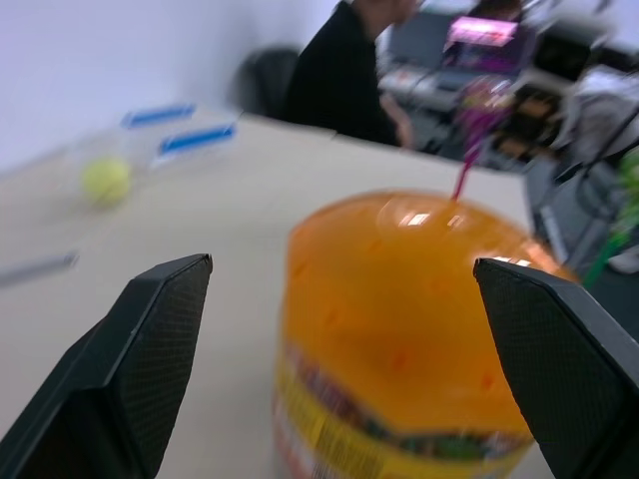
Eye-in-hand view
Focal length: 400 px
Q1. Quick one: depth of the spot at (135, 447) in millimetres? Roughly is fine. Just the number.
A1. 62

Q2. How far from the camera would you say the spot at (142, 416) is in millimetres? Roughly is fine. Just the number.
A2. 63

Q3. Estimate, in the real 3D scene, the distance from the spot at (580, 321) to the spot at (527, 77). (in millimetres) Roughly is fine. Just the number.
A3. 306

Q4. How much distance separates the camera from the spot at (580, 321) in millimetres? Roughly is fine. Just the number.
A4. 65

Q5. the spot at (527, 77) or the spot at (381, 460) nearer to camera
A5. spot at (381, 460)

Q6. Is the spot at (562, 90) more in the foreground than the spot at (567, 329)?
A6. No.

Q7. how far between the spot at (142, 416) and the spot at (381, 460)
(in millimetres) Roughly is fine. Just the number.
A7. 108

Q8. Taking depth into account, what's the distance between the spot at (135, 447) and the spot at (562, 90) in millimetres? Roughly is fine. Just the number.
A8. 350

